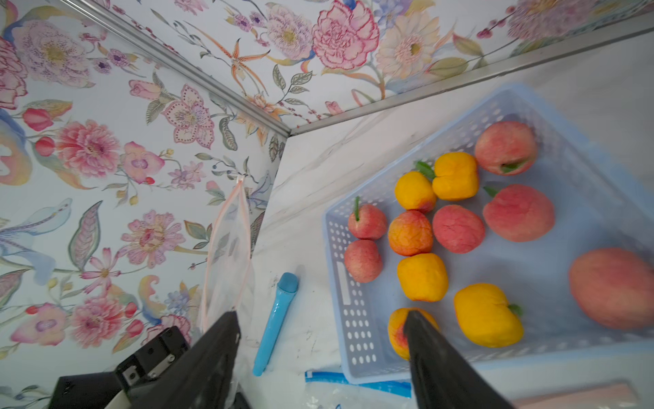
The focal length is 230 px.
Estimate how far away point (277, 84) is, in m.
0.628
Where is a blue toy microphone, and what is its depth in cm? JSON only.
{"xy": [287, 286], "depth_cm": 54.2}
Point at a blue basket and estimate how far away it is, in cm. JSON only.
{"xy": [557, 328], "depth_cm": 23.5}
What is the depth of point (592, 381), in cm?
21.5
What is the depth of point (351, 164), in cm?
54.9
